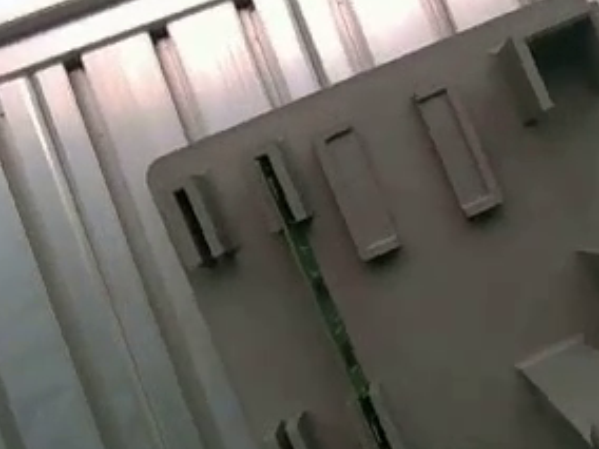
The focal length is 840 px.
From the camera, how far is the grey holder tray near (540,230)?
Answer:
Its depth is about 13.9 in.
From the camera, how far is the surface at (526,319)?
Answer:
Its depth is about 14.0 in.
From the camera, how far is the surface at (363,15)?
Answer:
Its depth is about 14.4 in.
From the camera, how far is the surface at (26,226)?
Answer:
Its depth is about 15.1 in.
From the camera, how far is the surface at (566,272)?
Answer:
Its depth is about 13.9 in.
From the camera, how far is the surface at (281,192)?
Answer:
Its depth is about 13.6 in.
